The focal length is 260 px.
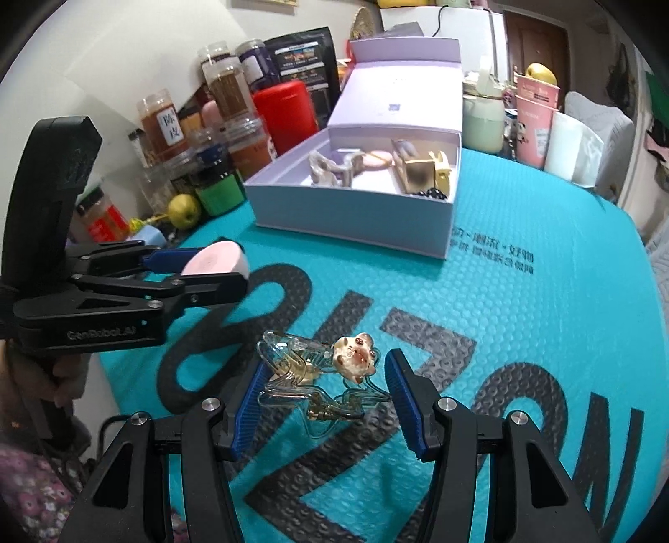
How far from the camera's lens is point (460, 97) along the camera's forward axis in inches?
11.66

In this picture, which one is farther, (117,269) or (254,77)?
(254,77)

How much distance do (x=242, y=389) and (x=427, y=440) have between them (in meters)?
0.06

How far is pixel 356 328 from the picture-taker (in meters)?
0.19

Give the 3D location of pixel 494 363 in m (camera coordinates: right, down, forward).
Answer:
(0.113, 0.054, 0.145)

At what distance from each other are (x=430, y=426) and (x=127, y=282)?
141 millimetres

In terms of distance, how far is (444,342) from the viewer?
0.17 meters

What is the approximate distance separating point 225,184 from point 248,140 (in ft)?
0.27

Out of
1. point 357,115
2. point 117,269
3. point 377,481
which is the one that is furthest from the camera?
point 357,115

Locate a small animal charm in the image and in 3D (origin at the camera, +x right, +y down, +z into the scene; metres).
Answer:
[354,358], at (0.010, 0.029, 0.099)

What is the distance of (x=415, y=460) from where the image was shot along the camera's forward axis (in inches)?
4.64

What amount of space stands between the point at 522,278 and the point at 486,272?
37mm

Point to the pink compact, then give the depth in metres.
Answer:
(218, 258), 0.160 metres

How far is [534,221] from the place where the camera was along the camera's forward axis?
0.745ft

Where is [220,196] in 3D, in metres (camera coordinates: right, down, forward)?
(-0.155, -0.126, 0.329)

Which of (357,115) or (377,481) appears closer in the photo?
(377,481)

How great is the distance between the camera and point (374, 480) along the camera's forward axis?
114mm

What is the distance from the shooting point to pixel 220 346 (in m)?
0.20

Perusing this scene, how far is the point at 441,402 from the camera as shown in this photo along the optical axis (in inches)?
2.87
